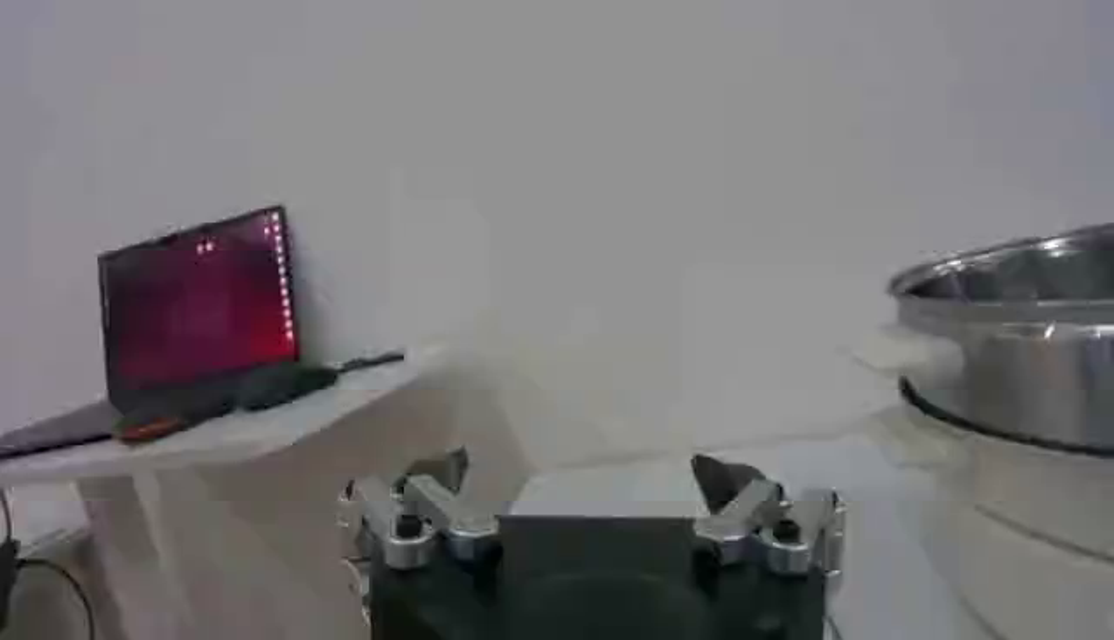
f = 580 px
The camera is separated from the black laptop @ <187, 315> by 37.2 in.
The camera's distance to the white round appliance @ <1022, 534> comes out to 12.4 in.
